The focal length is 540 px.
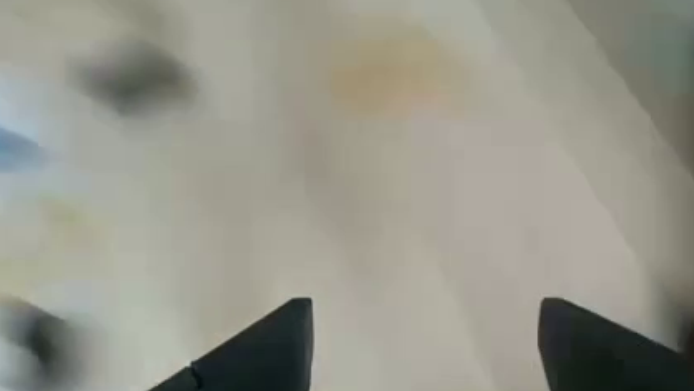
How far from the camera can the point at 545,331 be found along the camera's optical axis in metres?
0.10

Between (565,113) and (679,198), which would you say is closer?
(679,198)

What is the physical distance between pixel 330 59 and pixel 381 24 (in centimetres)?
4.0

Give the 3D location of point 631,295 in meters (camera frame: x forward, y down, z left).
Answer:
(0.255, 0.049, -0.141)

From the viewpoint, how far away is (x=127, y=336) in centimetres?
31.1

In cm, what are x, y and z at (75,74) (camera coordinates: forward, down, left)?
(39.8, -8.5, 19.0)

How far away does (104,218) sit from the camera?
0.34 m

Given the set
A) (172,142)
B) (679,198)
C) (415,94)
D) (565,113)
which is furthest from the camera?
(172,142)

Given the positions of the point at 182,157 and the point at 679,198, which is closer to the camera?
the point at 679,198

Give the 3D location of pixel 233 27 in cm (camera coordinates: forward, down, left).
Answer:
(38.1, -11.4, 7.6)

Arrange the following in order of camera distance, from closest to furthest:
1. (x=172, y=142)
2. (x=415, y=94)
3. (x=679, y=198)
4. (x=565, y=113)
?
1. (x=679, y=198)
2. (x=565, y=113)
3. (x=415, y=94)
4. (x=172, y=142)

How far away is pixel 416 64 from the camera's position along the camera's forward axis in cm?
33.6

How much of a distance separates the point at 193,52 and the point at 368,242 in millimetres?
187

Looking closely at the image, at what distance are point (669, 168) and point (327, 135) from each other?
0.19 meters

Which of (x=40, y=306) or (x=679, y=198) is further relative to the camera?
(x=40, y=306)

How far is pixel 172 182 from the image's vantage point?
34.4 centimetres

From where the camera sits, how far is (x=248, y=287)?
0.30 meters

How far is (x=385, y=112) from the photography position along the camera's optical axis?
328mm

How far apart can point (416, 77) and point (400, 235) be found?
0.10 m

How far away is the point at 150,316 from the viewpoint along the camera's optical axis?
312 millimetres

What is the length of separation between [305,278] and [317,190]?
5.3 cm

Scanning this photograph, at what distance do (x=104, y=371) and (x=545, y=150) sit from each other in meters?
0.28

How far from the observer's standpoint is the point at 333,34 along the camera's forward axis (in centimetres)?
36.0
